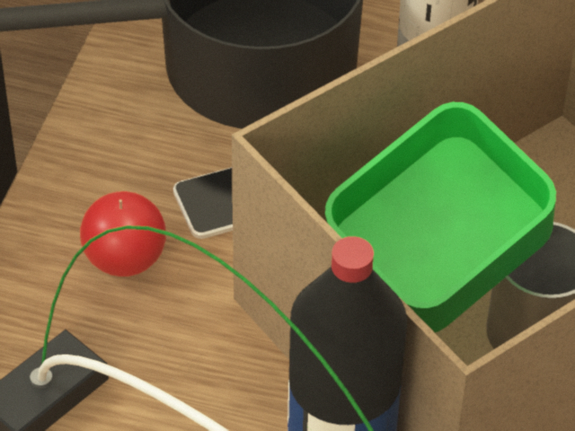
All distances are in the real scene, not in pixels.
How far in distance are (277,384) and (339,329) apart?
293 millimetres

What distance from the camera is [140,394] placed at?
1687 millimetres

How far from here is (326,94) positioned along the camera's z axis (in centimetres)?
162.7

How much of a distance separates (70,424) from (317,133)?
32.9cm

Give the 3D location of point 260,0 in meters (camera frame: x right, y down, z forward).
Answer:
(-0.027, -0.223, 2.006)

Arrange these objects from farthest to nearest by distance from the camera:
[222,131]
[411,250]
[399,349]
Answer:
[222,131] > [411,250] > [399,349]

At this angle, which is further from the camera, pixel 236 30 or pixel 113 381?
pixel 236 30

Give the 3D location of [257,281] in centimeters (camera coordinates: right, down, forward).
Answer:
(-2.6, 5.8, 169.1)

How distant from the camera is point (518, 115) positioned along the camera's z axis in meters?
1.853

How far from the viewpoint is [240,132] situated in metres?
1.591

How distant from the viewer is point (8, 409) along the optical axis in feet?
5.384

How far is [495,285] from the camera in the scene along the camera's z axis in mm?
1673

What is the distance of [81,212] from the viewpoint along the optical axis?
182.1 centimetres

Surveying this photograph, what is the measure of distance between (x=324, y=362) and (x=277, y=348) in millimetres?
341

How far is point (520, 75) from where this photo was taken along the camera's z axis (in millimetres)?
1807

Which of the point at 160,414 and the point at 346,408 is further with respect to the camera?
the point at 160,414

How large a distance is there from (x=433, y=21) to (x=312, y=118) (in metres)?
0.295
